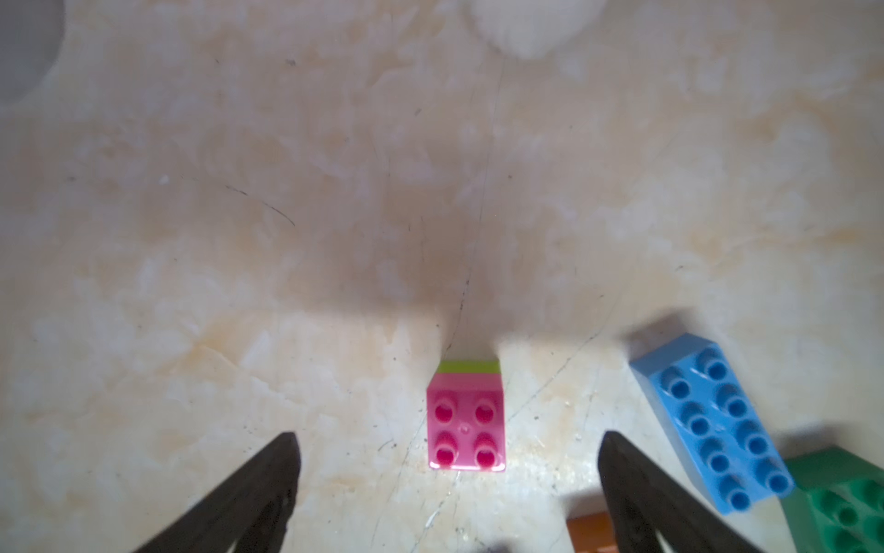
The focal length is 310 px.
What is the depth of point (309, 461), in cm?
17.6
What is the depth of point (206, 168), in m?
0.18
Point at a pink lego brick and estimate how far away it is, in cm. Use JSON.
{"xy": [464, 398], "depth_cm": 12.6}
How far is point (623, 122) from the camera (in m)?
0.15
